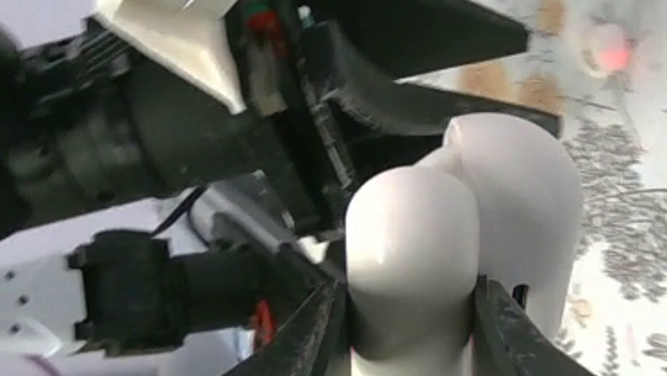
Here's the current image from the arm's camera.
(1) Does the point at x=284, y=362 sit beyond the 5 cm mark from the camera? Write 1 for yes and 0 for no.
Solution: 1
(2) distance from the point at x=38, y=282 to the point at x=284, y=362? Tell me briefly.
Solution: About 46.8 cm, straight-line.
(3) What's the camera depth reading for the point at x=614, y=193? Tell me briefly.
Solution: Roughly 29.7 cm.
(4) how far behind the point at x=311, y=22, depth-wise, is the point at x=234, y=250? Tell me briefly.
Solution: Close to 37.5 cm.
